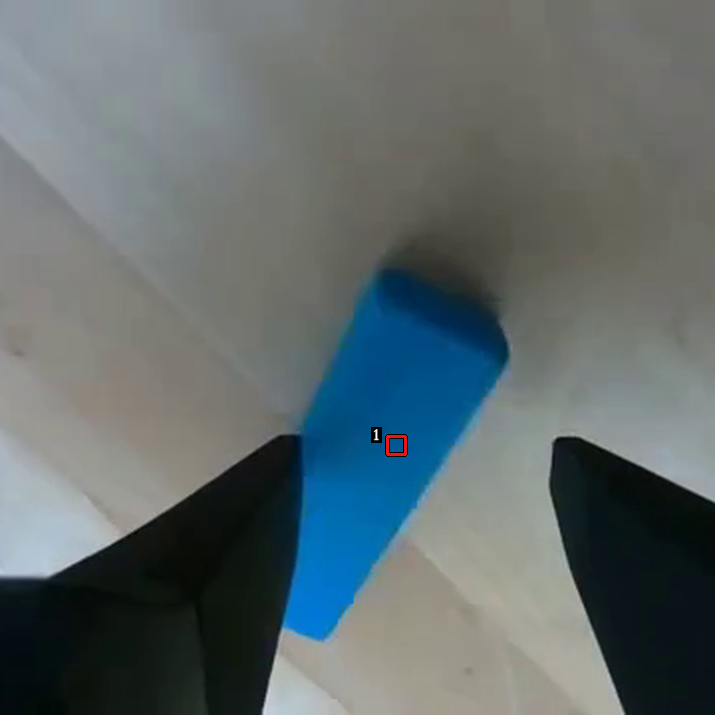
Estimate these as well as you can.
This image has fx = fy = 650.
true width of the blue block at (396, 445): 2.5 centimetres
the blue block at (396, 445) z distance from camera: 11.1 centimetres
